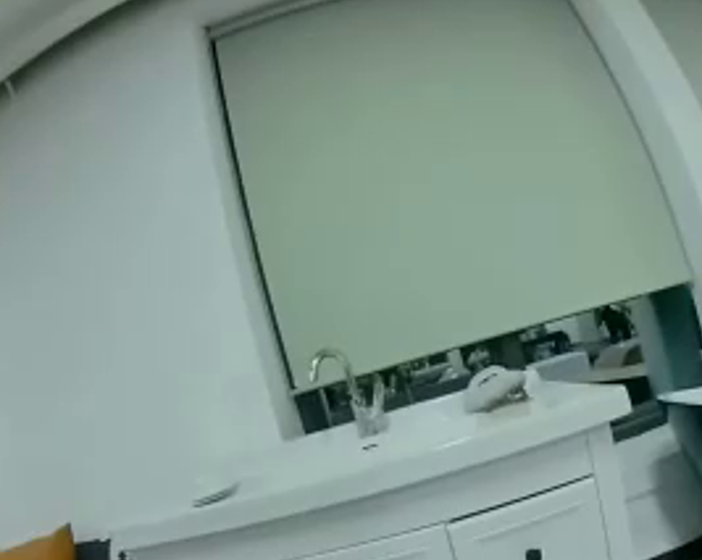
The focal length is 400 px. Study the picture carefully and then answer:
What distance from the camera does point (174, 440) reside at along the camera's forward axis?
1.178 metres

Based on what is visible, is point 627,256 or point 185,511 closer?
point 185,511

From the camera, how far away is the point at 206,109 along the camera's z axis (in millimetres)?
1486

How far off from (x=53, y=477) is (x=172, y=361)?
0.714 m

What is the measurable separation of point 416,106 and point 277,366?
1.116 metres

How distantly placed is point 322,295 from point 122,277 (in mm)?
712

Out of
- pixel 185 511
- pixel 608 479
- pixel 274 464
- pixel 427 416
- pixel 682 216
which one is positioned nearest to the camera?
pixel 608 479

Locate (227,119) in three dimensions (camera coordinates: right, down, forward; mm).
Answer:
(-509, -670, 1637)

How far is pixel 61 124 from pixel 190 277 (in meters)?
1.053

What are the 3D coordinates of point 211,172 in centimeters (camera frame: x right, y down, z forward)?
(-48.0, -38.1, 138.0)

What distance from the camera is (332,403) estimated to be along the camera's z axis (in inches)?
58.47

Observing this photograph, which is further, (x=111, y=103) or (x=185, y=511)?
(x=111, y=103)

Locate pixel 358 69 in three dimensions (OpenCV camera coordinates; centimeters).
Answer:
(2.0, -86.8, 161.2)

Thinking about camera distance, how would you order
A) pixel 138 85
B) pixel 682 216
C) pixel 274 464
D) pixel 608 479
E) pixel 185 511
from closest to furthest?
pixel 608 479 < pixel 185 511 < pixel 274 464 < pixel 682 216 < pixel 138 85

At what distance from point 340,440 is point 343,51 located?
60.48 inches

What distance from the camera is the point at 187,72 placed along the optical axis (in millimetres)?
1516

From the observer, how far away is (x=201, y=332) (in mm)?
1246

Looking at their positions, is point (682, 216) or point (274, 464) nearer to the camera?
point (274, 464)

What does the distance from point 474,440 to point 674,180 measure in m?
1.416

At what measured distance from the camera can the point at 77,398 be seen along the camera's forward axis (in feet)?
4.161

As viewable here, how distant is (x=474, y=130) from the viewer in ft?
4.888

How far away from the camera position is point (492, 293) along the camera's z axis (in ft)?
4.404

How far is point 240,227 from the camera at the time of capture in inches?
56.91
